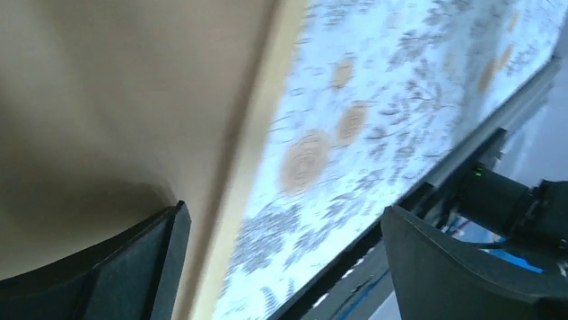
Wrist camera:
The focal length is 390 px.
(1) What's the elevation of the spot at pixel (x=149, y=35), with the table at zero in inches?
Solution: 0.0
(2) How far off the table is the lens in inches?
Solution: 4.8
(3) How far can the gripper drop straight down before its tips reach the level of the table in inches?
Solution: 1.5
